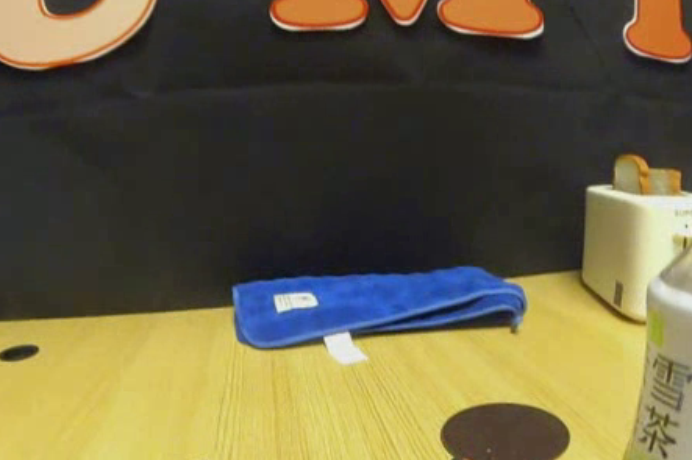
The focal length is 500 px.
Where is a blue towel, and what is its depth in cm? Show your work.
Pixel: (292, 311)
Edges: (236, 316), (523, 291)
Apparent size = sqrt((523 - 236)**2 + (316 - 291)**2) = 288 px
True size ~ 34.7 cm
Distance from the camera = focal length * true size / apparent size = 500 * 34.7 / 288 = 60.2 cm
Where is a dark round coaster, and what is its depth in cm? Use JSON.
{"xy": [500, 435], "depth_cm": 32.9}
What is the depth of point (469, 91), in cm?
56.9
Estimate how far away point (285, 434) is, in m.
0.367
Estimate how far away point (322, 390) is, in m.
0.443
